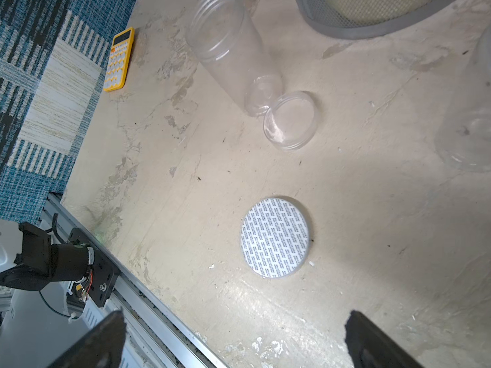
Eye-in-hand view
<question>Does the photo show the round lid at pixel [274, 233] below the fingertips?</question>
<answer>no</answer>
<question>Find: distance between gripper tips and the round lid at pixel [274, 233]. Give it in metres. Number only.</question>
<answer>0.169</answer>
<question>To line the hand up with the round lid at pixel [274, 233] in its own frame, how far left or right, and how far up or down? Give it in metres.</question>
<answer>right 0.042, down 0.060</answer>
